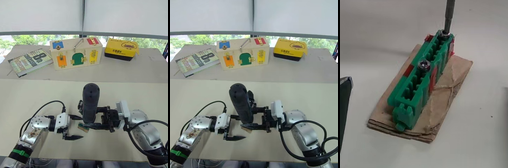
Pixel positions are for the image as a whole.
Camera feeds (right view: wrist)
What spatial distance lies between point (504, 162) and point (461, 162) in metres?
0.016

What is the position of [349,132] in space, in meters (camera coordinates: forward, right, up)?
(0.096, -0.030, -0.019)

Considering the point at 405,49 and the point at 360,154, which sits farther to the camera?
the point at 405,49

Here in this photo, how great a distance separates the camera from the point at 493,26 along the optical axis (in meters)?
0.140

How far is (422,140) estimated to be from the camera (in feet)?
0.312

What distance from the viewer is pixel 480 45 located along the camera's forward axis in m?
0.130

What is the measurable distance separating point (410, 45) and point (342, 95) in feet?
0.167

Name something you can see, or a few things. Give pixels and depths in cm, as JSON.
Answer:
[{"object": "small green block", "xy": [424, 73], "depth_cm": 9.8}]

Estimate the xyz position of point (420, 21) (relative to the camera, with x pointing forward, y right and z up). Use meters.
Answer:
(0.141, -0.002, 0.037)

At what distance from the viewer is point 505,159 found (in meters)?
0.091

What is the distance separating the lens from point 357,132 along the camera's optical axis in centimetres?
9.6

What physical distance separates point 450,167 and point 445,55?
1.91 inches

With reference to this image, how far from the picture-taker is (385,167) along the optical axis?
0.288 feet

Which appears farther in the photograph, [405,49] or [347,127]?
[405,49]

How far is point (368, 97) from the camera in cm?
10.7

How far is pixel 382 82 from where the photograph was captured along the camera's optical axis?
11.3cm
